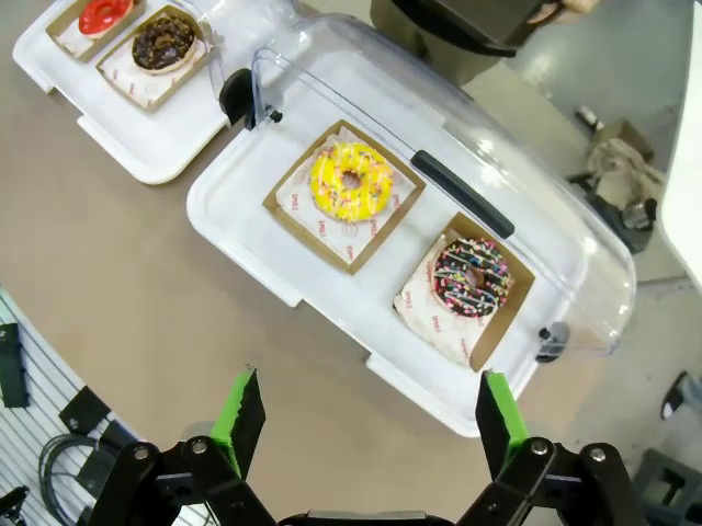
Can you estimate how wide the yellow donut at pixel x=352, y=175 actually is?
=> ~3.6 inches
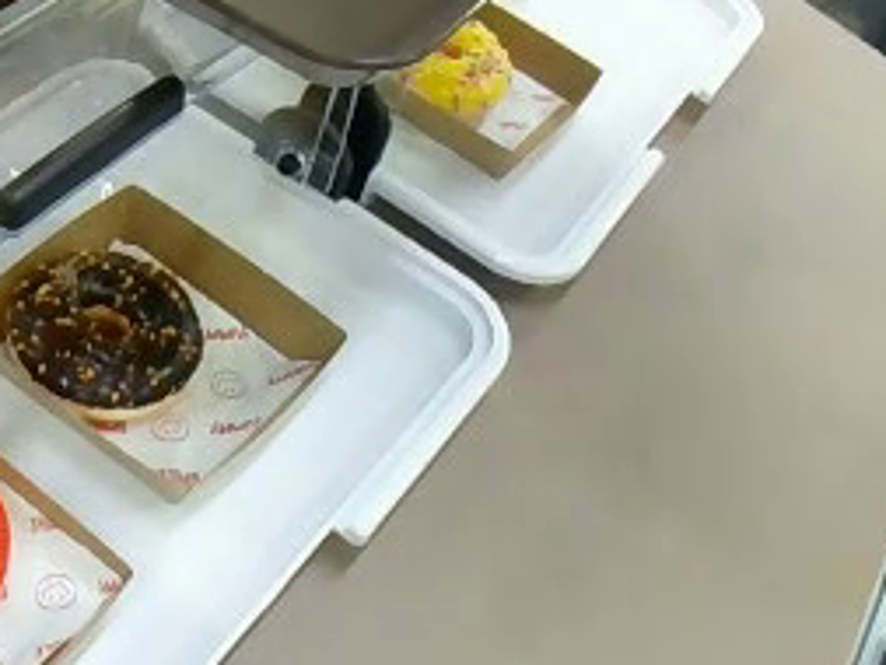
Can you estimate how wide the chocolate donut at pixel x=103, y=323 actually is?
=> ~3.6 inches
